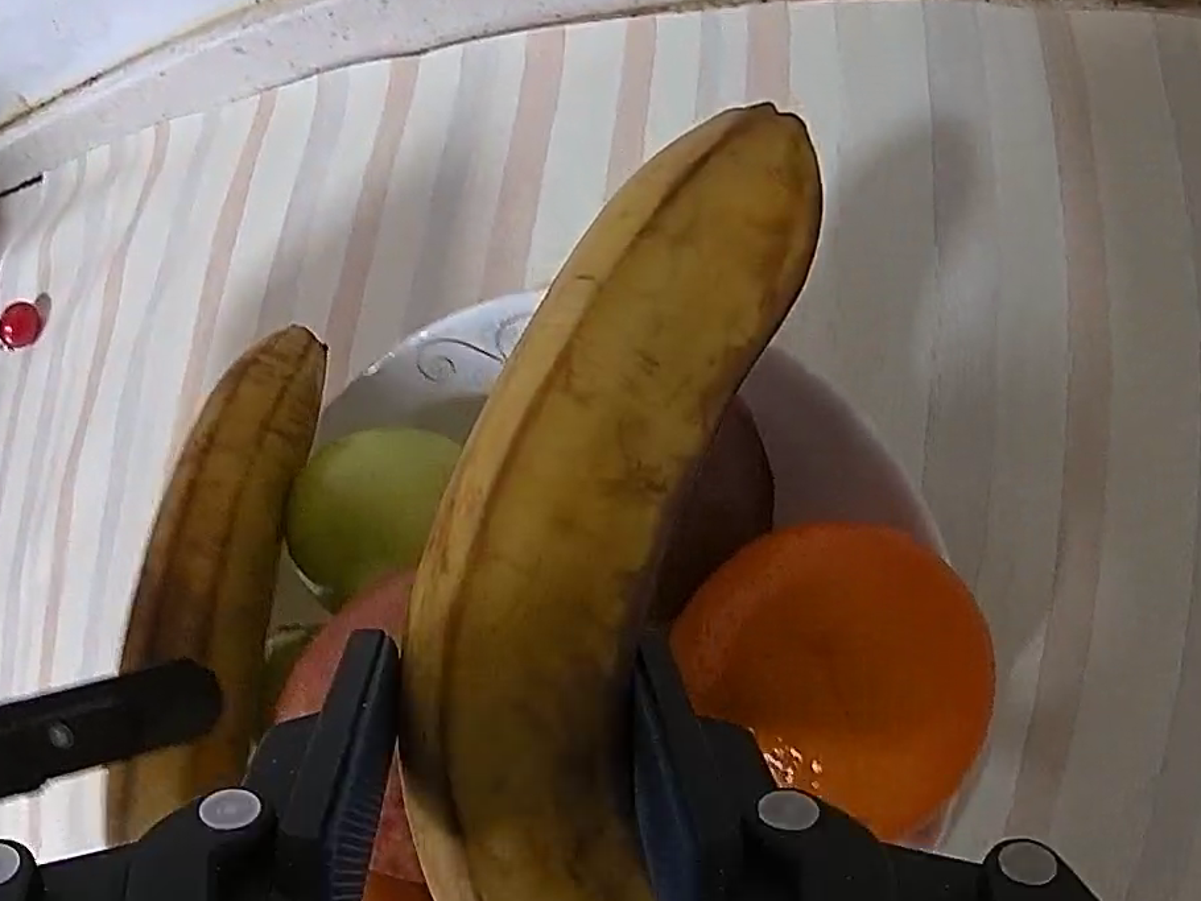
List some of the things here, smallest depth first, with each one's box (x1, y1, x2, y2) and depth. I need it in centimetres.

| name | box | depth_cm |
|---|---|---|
| orange fruit | [669, 522, 994, 840] | 11.8 |
| green fruit | [286, 427, 461, 609] | 19.3 |

